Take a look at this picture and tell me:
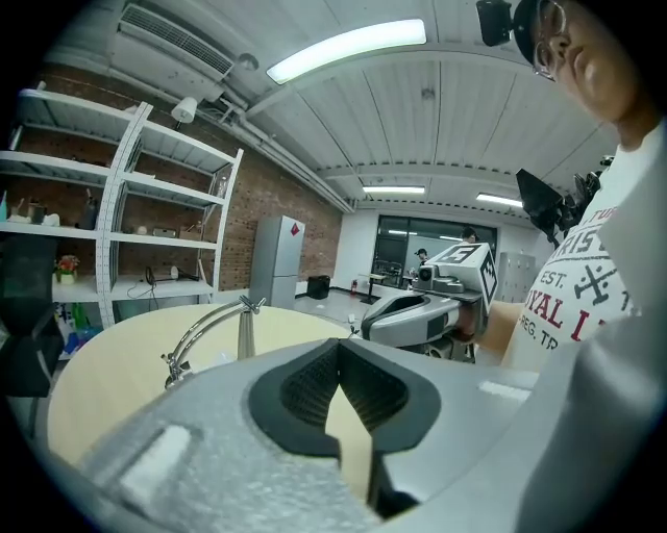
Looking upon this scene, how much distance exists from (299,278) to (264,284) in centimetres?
137.2

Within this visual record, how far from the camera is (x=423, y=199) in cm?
357.7

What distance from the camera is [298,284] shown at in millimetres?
3455

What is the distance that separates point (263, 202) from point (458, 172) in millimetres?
3186

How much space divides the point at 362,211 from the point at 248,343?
16.345 feet

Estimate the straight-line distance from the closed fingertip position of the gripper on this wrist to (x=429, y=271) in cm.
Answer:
16.9

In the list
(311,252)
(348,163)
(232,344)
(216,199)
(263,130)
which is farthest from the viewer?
(311,252)

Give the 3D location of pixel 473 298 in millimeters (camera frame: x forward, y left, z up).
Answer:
(136, -153, -37)

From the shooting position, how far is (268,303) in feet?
6.723

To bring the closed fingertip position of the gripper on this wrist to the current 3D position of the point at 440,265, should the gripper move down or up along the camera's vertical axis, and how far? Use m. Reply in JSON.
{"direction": "up", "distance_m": 0.052}

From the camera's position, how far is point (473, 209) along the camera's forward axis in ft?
10.519

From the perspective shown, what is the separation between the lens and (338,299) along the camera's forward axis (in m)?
3.912

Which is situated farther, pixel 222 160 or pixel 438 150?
pixel 438 150

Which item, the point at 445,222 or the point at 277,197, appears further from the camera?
the point at 445,222

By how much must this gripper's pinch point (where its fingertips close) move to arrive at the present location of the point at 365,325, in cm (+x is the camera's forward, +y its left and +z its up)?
(3.2, -2.2, -0.4)

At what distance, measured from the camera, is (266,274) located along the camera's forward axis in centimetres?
206.8

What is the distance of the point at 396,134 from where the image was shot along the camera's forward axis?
1.689 m

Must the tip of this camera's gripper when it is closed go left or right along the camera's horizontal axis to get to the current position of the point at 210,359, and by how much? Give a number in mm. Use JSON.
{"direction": "left", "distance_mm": 372}

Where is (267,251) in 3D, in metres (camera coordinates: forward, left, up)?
(2.064, 0.918, 0.188)

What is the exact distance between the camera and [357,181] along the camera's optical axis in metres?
3.392

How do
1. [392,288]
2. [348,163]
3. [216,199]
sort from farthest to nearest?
[392,288], [348,163], [216,199]

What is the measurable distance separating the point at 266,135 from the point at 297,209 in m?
1.567

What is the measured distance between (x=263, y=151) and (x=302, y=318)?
2378 millimetres

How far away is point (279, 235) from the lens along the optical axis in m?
1.983

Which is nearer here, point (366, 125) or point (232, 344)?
point (232, 344)

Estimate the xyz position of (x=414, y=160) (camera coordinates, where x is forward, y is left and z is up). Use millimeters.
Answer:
(2157, -1338, 1739)

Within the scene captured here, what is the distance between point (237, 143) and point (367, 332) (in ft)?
8.779
